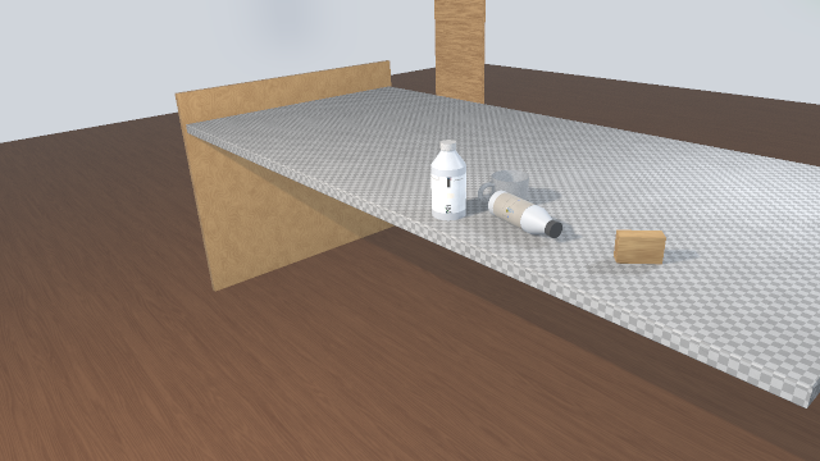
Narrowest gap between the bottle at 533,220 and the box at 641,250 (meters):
0.095 metres
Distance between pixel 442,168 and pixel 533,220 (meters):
0.197 metres
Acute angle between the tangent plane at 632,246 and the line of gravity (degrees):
0°
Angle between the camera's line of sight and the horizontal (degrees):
24°
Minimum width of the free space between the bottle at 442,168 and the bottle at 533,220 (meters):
0.046 metres
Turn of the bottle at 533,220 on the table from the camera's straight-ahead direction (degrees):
30°
